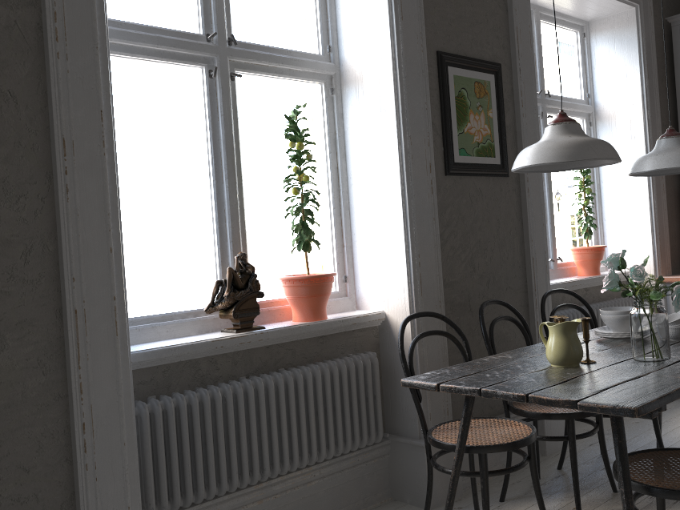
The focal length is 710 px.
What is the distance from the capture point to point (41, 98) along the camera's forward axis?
2235mm

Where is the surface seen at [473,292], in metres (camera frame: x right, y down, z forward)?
(0.68, 0.19, 3.59)

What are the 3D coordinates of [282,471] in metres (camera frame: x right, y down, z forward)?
(-0.24, 0.89, 2.94)

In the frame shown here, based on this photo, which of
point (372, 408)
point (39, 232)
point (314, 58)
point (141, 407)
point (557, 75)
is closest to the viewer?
point (39, 232)

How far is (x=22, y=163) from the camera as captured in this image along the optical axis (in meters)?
2.19

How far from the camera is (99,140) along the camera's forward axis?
2321 millimetres

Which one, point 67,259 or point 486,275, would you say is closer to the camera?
point 67,259

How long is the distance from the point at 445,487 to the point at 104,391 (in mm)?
1724

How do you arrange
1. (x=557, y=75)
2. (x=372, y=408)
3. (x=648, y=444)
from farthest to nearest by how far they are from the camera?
(x=557, y=75), (x=648, y=444), (x=372, y=408)

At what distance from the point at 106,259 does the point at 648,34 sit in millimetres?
4259

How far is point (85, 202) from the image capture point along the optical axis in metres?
2.28

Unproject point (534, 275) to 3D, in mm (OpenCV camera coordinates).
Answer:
(1079, 116, 3890)

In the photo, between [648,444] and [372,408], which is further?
[648,444]

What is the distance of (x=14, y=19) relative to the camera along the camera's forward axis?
7.19ft

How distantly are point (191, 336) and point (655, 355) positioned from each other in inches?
70.1

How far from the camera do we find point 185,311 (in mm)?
2974

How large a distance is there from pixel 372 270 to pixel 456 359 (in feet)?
1.99

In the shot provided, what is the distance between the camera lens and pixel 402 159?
327 centimetres

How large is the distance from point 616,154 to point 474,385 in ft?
3.01

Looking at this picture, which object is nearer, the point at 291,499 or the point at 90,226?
the point at 90,226

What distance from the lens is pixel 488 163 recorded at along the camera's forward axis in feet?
12.1

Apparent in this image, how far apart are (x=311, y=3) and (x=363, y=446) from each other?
6.16m

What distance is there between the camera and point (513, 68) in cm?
388
